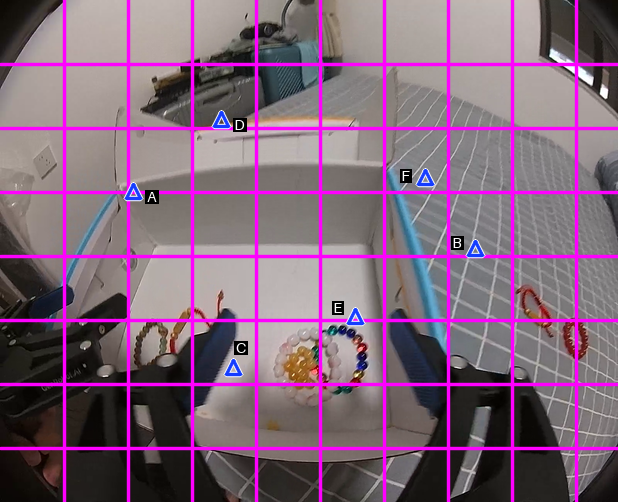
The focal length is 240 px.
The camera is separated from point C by 21 centimetres.
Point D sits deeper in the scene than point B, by 40 centimetres.
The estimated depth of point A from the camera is 23 centimetres.
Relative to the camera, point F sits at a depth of 45 centimetres.
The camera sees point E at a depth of 25 centimetres.
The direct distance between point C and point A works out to 25 centimetres.
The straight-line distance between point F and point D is 70 centimetres.
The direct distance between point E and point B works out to 23 centimetres.
